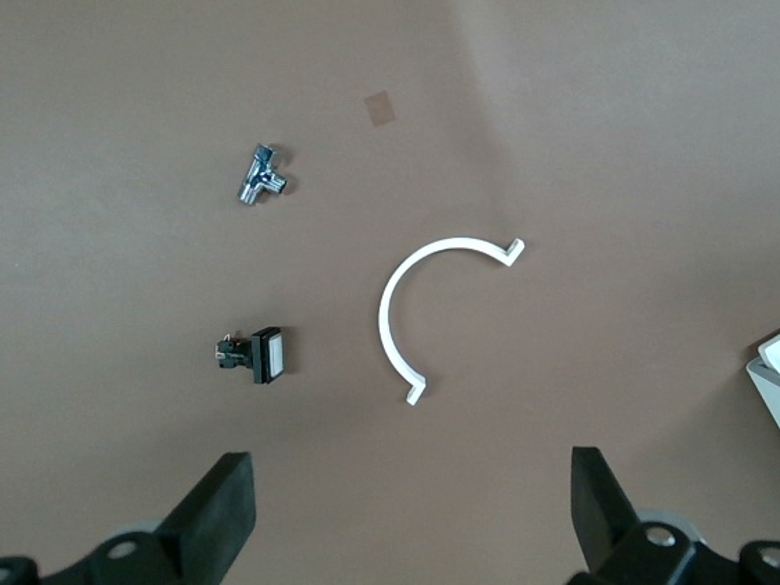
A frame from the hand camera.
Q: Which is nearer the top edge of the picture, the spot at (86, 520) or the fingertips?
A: The fingertips
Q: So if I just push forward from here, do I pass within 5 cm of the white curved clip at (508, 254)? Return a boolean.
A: False
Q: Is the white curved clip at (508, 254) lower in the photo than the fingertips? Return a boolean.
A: False
